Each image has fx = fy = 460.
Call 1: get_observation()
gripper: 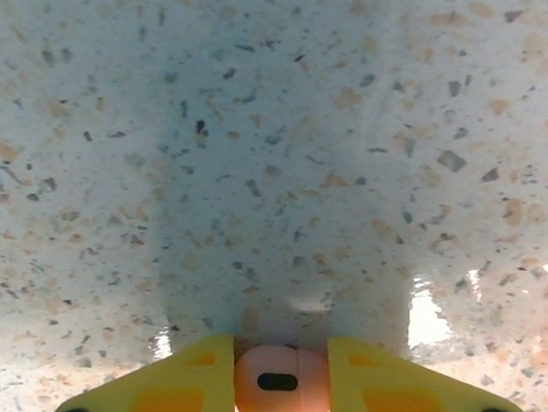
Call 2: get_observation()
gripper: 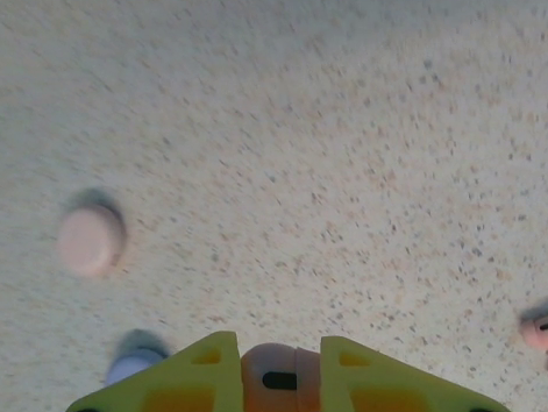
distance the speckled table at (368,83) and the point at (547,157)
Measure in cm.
10.2

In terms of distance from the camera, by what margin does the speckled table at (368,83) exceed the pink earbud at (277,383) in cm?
17.2

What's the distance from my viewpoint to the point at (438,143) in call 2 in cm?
24.7

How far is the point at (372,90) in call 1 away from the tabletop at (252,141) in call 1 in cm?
2.3

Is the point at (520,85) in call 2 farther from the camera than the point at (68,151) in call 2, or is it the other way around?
point at (68,151) in call 2

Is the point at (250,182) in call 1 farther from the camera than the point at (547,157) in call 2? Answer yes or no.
No

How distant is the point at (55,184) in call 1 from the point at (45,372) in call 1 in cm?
4.4

